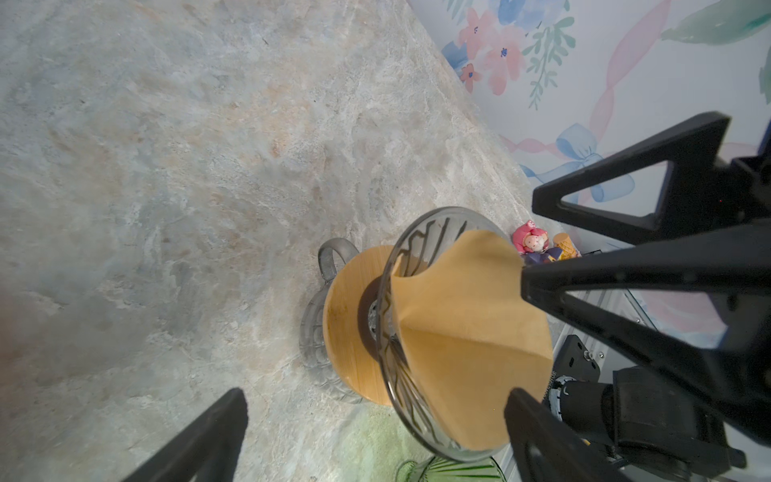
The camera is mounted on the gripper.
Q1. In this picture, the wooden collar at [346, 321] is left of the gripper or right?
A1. left

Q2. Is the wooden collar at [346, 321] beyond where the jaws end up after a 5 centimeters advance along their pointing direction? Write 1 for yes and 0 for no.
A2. 1

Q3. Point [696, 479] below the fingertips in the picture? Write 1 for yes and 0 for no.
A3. 1

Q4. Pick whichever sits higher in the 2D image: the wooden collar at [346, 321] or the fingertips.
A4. the wooden collar at [346, 321]

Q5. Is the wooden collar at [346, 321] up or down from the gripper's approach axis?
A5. down

